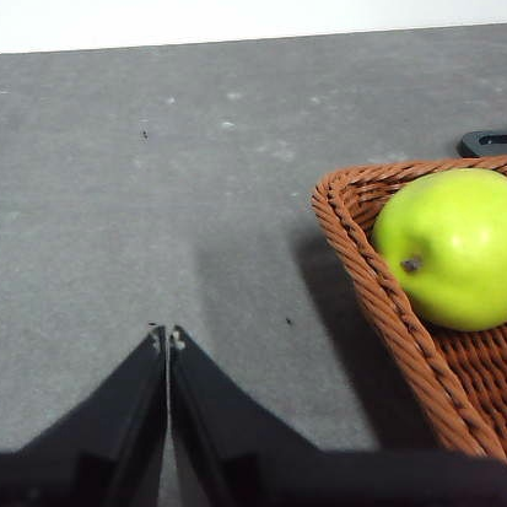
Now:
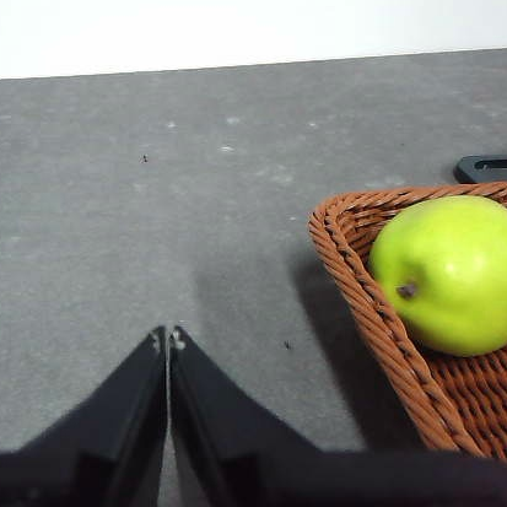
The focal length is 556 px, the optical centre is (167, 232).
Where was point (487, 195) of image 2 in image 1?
[494, 169]
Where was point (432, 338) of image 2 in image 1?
[436, 312]
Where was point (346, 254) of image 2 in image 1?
[350, 228]
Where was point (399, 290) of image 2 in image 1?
[404, 264]
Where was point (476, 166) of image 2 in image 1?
[481, 141]
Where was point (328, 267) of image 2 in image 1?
[331, 241]
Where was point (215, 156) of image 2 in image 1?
[216, 132]
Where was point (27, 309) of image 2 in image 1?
[27, 285]
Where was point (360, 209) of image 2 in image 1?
[363, 183]
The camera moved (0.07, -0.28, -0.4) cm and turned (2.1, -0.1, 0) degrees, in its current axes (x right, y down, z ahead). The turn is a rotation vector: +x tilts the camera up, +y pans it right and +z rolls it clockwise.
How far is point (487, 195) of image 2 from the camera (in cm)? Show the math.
In image 1: (494, 169)
Lens distortion: small
Without the rotation = (494, 169) rotated by (-2.1, 0.1, 0) degrees = (494, 190)
Parallax in x = 494 - 487 = 7 px, too small to triangulate
Depth by eye ≈ 30.5 cm
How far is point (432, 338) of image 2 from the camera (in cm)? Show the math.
In image 1: (436, 312)
Lens distortion: small
Without the rotation = (436, 312) rotated by (-2.1, 0.1, 0) degrees = (439, 333)
Parallax in x = 439 - 432 = 7 px, too small to triangulate
Depth by eye ≈ 24.5 cm
